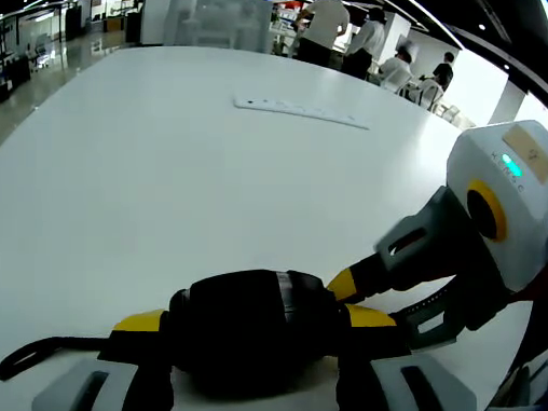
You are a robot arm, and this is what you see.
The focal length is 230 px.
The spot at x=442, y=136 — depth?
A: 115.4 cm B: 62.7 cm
B

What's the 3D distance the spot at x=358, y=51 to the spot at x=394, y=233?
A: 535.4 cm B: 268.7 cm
B

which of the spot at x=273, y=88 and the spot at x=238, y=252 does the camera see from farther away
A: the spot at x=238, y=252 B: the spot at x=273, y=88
B

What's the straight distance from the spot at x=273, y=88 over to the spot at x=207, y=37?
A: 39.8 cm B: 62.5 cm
B

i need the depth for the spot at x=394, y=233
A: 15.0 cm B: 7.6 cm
A

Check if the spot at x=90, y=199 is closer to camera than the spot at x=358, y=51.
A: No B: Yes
B

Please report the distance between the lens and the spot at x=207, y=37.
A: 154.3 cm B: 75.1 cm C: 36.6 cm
B

